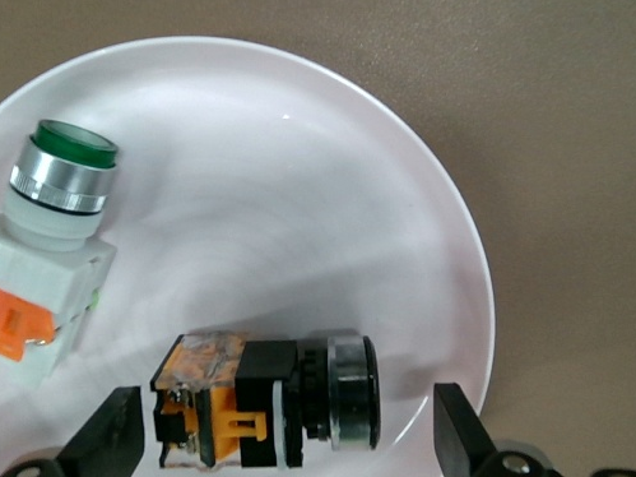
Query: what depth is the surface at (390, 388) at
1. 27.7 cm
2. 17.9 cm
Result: 2
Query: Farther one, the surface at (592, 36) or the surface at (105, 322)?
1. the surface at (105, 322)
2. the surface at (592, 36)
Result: 1
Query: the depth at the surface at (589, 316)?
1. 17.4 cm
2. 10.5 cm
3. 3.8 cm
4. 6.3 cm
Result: 1
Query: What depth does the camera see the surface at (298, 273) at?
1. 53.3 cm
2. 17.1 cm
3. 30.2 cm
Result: 2
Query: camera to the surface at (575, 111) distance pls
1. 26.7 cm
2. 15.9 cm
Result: 2
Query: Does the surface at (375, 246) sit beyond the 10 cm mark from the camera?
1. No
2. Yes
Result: 2
